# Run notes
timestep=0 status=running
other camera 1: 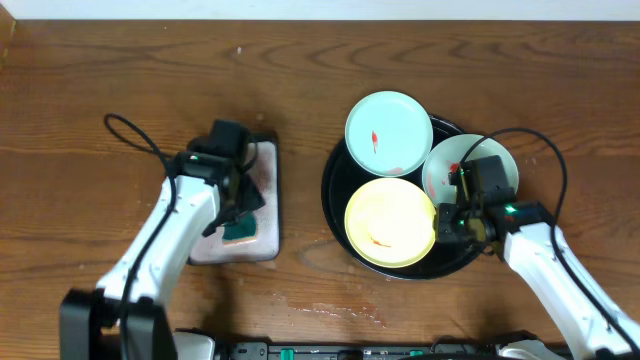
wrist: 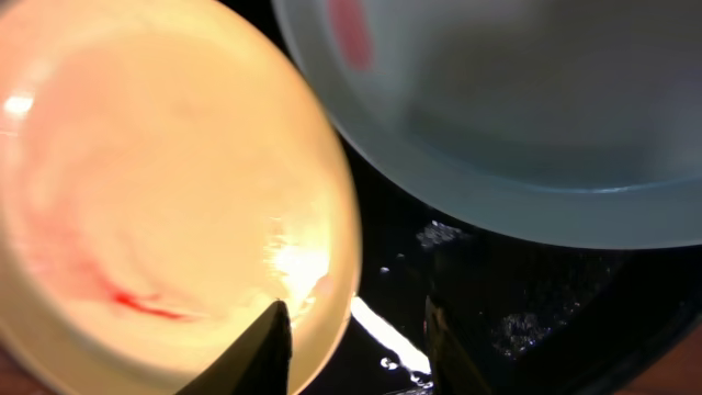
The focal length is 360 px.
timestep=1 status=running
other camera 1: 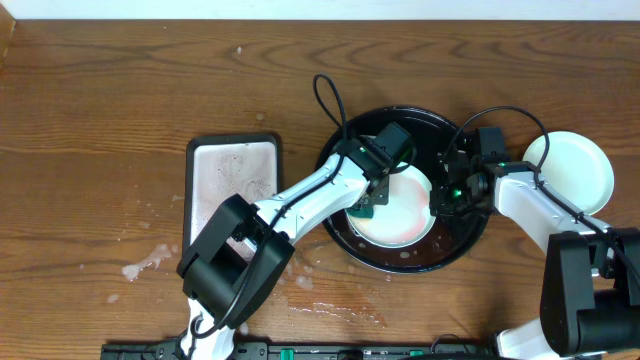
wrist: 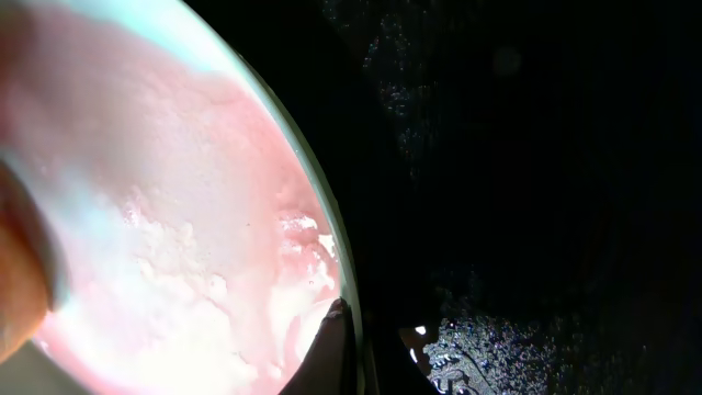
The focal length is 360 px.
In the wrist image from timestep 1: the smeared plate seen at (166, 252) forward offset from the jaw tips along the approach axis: 26 mm
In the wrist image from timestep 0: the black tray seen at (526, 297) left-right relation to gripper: Right
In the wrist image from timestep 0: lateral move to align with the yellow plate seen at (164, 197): 80 mm to the left
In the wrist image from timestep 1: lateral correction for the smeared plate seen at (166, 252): Left
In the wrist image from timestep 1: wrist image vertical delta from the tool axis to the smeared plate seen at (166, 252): 6 mm up
